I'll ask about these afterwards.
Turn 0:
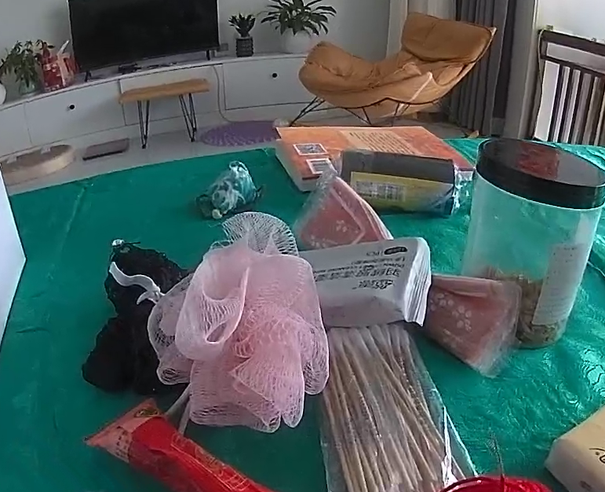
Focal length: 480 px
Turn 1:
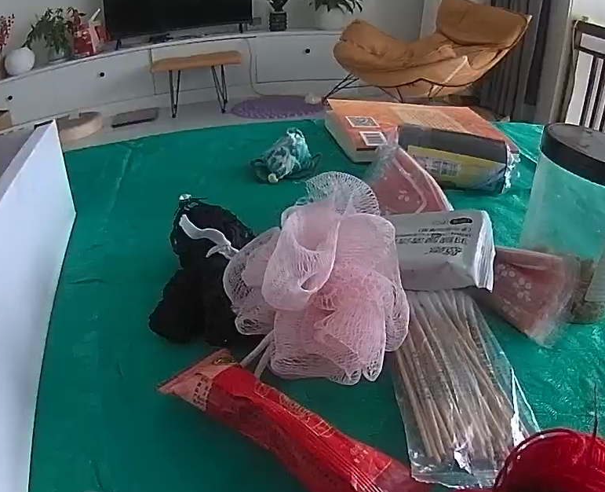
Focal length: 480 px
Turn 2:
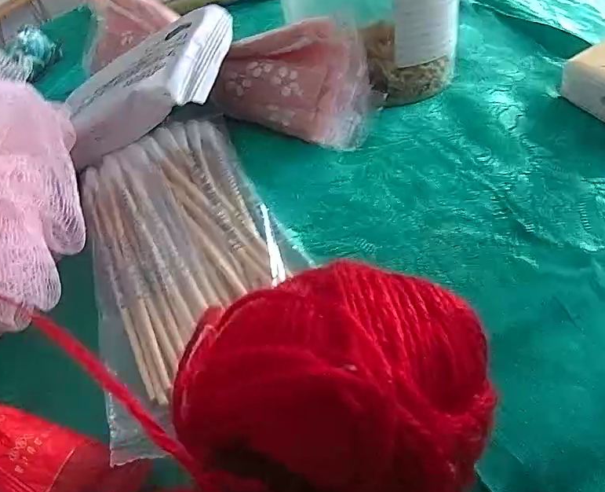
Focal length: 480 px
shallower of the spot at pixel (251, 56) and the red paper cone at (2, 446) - the red paper cone at (2, 446)
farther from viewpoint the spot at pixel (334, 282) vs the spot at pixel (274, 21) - the spot at pixel (274, 21)
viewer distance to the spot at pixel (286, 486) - 8.1 centimeters
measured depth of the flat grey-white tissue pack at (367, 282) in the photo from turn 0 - 26.8 centimeters
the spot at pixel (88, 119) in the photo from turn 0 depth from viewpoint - 252.9 centimeters
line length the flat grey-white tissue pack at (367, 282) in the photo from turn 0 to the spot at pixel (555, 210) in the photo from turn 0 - 11.3 centimeters
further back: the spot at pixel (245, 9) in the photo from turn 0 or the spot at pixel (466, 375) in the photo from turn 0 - the spot at pixel (245, 9) in the photo from turn 0
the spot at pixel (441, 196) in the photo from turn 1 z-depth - 34.0 centimeters
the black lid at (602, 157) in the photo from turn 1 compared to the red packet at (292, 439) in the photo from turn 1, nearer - the red packet
